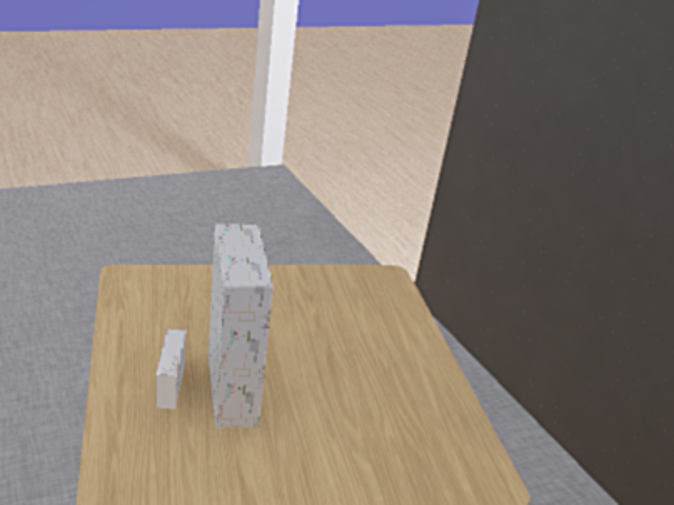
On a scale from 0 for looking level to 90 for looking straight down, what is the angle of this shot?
About 29°.
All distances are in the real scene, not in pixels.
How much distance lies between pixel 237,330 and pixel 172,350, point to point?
About 92 mm.
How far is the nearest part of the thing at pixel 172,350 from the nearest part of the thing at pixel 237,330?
About 21 mm.
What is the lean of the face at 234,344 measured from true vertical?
About 0°.
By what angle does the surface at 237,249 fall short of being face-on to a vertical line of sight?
About 0°.
